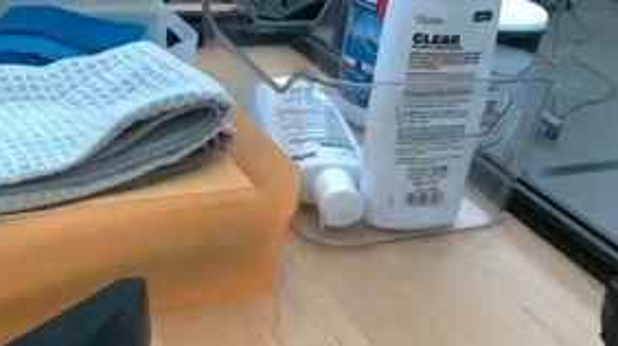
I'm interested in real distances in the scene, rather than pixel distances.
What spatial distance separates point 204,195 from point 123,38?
0.749 ft

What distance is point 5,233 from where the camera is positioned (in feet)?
0.962

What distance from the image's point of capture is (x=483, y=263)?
0.427 metres

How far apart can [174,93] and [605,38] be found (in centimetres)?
481.3

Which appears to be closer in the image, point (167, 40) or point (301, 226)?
point (301, 226)

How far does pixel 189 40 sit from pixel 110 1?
0.080 m

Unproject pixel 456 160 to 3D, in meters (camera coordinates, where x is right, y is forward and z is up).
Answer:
(0.089, 0.427, 0.007)

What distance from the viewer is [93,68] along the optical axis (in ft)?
1.369

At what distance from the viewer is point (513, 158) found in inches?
18.55

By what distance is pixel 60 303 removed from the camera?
0.323 metres

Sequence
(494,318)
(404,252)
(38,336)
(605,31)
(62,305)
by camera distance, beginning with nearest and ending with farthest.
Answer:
1. (38,336)
2. (62,305)
3. (494,318)
4. (404,252)
5. (605,31)

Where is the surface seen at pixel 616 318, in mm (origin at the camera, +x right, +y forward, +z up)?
(43, 99, -21)

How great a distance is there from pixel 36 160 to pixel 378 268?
19.4 cm

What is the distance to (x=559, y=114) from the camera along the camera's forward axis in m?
3.326

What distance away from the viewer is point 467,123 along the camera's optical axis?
416 millimetres

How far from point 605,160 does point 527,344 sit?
2.719m

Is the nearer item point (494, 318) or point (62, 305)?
point (62, 305)

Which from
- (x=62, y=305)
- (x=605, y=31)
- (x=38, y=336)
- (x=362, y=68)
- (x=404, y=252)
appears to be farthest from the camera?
(x=605, y=31)

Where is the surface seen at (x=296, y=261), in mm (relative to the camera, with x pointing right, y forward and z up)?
(-7, 409, -51)

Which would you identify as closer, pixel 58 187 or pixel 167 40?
pixel 58 187

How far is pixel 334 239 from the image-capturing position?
16.95 inches

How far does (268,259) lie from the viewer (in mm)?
366

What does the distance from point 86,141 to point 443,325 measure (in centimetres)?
20.4
